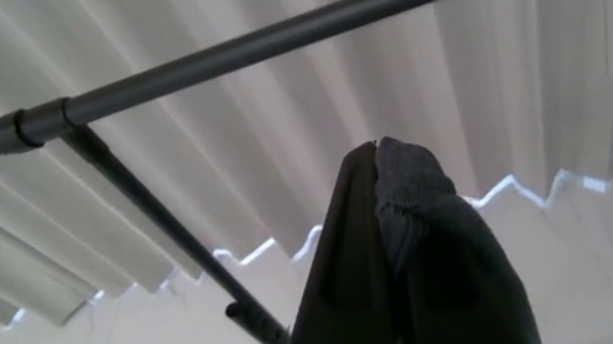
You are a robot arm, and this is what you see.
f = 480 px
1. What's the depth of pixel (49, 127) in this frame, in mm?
378 millimetres
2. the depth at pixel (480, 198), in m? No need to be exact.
1.47 metres
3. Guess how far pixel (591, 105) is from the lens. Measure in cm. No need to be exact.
119 centimetres
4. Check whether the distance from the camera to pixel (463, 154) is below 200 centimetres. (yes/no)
yes
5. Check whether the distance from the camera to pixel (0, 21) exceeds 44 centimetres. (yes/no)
yes
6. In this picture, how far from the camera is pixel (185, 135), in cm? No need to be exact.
126 centimetres
